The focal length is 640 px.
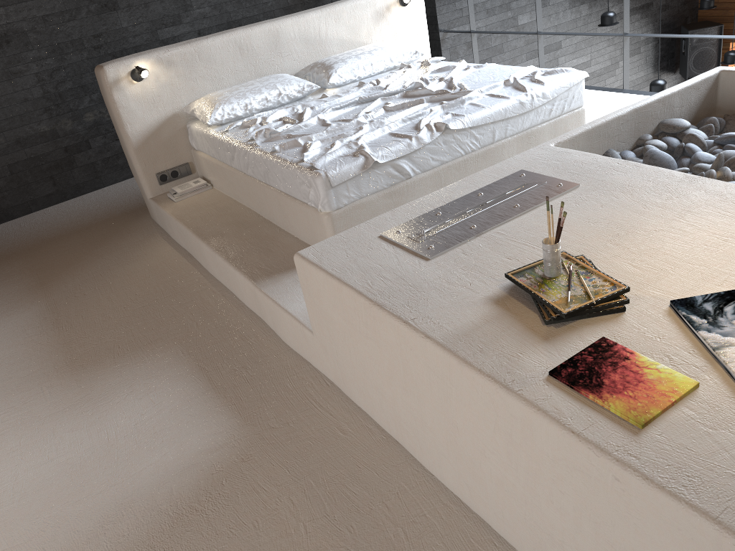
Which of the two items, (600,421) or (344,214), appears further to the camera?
(344,214)

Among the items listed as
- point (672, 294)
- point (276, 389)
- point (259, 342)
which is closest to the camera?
point (672, 294)

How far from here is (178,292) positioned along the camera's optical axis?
355 centimetres

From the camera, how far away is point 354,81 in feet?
14.8

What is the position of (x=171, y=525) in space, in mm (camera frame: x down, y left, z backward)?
(817, 637, -2067)

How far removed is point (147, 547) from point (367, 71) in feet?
11.5

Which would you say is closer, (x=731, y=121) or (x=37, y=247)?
(x=731, y=121)

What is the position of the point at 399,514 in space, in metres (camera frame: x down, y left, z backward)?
(0.73, -0.10, -1.93)

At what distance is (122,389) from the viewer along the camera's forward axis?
281 centimetres

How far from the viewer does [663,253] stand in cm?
185

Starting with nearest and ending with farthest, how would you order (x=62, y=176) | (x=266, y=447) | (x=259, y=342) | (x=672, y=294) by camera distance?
(x=672, y=294) → (x=266, y=447) → (x=259, y=342) → (x=62, y=176)

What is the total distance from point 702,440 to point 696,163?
196 centimetres

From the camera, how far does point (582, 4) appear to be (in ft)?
26.0

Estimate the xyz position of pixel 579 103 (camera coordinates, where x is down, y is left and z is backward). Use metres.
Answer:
(-0.98, -1.22, -3.66)

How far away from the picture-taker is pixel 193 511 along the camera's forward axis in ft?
6.89

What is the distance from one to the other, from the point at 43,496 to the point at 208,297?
4.44 ft

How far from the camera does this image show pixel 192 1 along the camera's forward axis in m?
5.60

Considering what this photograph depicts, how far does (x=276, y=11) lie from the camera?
605 cm

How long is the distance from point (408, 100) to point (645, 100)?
1314 millimetres

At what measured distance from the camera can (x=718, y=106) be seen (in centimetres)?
339

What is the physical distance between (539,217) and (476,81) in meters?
1.92

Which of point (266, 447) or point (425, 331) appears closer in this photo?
point (425, 331)

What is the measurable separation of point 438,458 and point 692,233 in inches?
40.5
